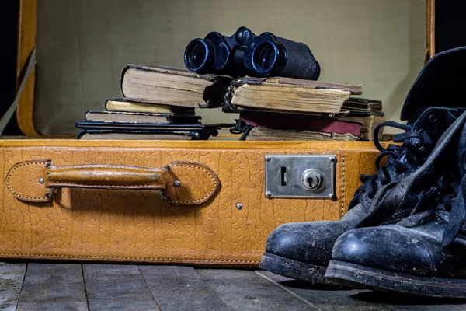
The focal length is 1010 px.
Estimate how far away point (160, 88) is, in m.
1.17
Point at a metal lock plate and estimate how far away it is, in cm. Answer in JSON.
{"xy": [300, 176], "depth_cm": 105.9}
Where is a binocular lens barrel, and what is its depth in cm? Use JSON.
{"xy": [264, 57], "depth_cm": 116.2}
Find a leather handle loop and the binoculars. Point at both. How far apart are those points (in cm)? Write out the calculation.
Leather handle loop: pixel (114, 179), depth ≈ 105.9 cm
Binoculars: pixel (251, 55), depth ≈ 115.5 cm
Offset in the image plane ≈ 20.0 cm
Depth offset = 115.5 - 105.9 = 9.6 cm
Total distance = √(offset in the image plane² + depth offset²) = √(20.0² + 9.6²) = 22.2 cm
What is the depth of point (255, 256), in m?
1.06
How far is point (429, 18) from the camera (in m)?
1.55
